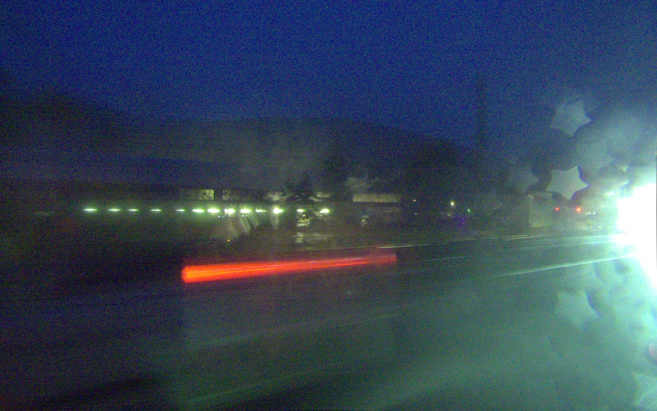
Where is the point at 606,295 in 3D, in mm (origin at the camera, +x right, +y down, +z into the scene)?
(5038, 1546, 6171)

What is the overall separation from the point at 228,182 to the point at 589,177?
3857 cm

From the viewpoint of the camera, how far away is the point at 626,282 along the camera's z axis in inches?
285

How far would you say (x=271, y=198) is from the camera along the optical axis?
224 cm

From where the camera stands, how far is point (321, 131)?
2367mm

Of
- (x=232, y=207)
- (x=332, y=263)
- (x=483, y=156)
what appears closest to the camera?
(x=232, y=207)

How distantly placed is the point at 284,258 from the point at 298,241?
0.15 metres

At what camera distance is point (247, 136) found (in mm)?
2157

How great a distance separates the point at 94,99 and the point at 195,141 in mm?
517

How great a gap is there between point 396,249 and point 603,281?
7877 mm

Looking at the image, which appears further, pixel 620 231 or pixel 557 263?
pixel 620 231

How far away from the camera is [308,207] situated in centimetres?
230

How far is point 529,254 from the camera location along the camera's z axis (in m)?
11.2

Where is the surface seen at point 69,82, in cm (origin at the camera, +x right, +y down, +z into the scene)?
(-124, -57, 160)

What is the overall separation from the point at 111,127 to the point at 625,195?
3934 centimetres

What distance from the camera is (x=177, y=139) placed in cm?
195

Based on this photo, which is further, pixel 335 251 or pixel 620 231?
pixel 620 231

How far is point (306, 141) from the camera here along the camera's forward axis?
7.73 feet

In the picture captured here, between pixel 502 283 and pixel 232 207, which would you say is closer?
pixel 232 207

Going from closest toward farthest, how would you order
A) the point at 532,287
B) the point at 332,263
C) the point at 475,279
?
the point at 332,263, the point at 532,287, the point at 475,279

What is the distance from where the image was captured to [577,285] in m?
7.16

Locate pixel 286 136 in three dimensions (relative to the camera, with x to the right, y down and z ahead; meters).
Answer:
(-0.30, -0.47, 2.29)

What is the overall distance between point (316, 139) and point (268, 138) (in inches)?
13.5
